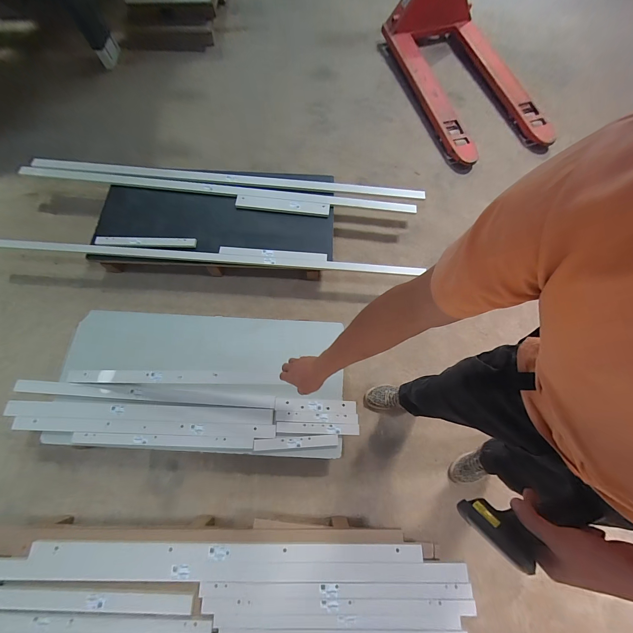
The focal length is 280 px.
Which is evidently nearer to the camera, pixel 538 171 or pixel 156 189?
pixel 538 171

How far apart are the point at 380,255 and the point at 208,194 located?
1010mm

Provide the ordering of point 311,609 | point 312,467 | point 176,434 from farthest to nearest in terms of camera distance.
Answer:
point 312,467
point 176,434
point 311,609

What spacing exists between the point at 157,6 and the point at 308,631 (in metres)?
3.02

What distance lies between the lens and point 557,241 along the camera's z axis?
200 millimetres

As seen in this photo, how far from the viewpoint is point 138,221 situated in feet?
4.80

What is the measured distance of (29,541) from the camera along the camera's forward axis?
0.93m

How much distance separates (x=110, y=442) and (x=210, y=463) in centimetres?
39.7

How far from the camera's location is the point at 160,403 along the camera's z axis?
3.809 ft

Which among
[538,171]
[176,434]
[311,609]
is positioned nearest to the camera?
[538,171]

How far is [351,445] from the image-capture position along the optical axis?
125.4 centimetres

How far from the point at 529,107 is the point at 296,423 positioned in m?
2.38

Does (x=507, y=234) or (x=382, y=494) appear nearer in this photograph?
(x=507, y=234)

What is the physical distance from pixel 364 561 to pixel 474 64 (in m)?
2.75

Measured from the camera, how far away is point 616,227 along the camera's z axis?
6.94 inches

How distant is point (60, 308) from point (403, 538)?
1887 mm

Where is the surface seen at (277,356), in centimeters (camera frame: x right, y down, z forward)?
(-19.0, 19.3, 133.9)

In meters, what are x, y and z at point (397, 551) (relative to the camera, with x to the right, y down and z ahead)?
(0.281, 0.818, 0.961)

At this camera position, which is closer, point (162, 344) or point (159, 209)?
point (162, 344)

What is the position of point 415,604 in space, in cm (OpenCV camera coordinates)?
(32.9, 95.9, 92.2)

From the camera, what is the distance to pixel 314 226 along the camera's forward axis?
1444mm

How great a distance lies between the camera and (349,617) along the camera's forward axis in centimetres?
89.5

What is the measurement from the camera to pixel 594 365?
10.73 inches
